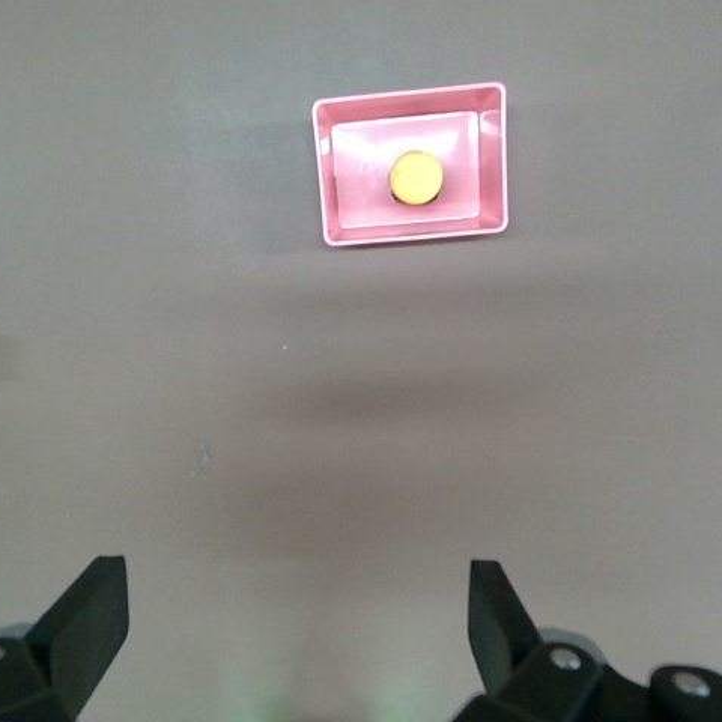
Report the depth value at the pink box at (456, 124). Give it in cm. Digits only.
49.6
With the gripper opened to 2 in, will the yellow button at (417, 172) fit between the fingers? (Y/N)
Y.
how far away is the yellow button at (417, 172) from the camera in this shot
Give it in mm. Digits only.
432
